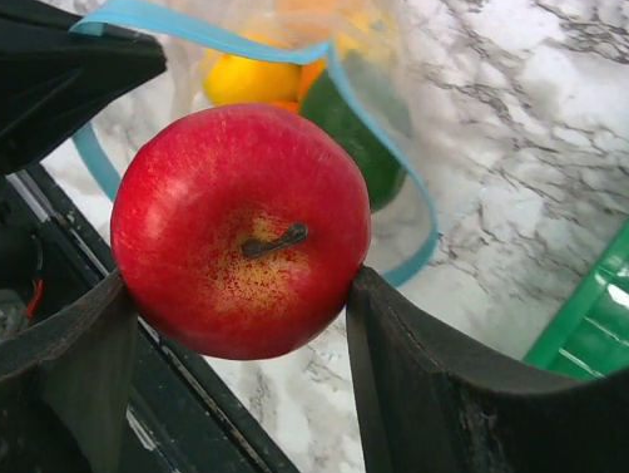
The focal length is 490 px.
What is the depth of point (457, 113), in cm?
35.3
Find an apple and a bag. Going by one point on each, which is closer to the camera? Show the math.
Apple: pixel (241, 215), depth ≈ 12.1 cm
Bag: pixel (236, 45), depth ≈ 17.9 cm
Compare the depths: 12.1 < 17.9
Closer to the camera: apple
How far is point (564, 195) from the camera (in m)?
0.323
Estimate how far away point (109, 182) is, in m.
0.249
